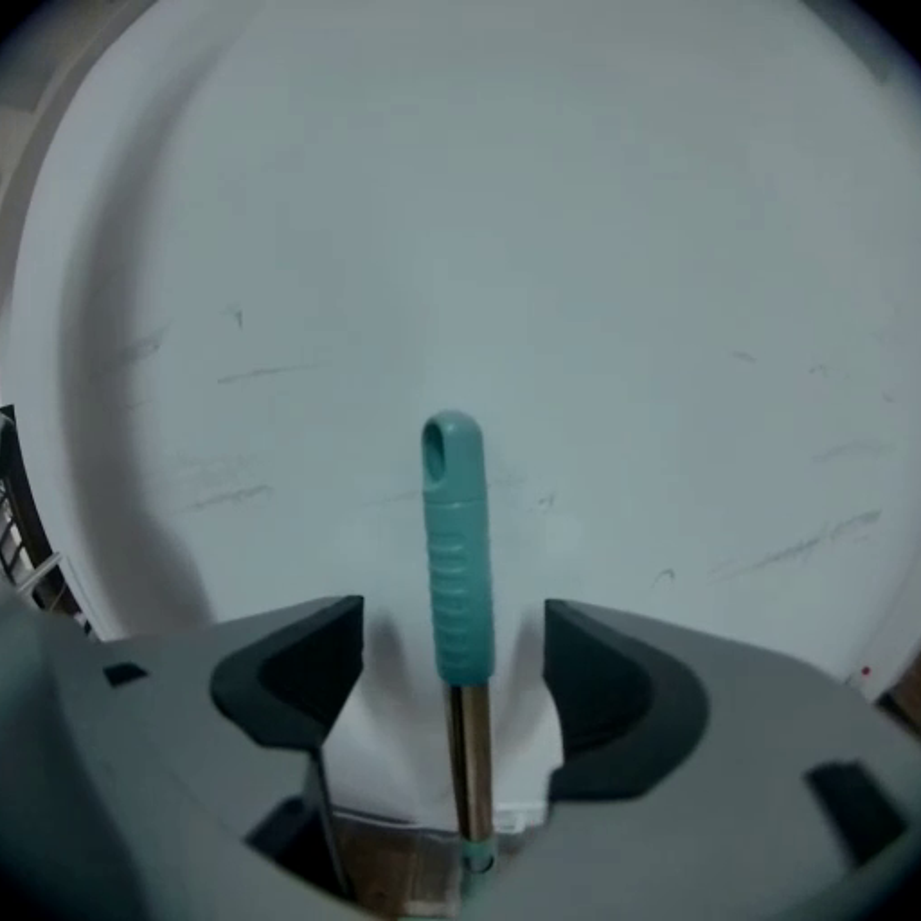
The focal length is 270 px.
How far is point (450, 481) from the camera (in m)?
0.088
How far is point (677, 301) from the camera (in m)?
0.091
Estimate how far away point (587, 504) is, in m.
0.117
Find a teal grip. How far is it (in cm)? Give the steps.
Location: (454, 477)
Edge pixels: (429, 550), (488, 546)
Size in the image = sqrt((488 - 429)**2 + (550 - 546)**2) = 59 px
Actual size ~ 2.0 cm
Depth = focal length * actual size / size in the image = 270 * 2.0 / 59 = 9.2 cm
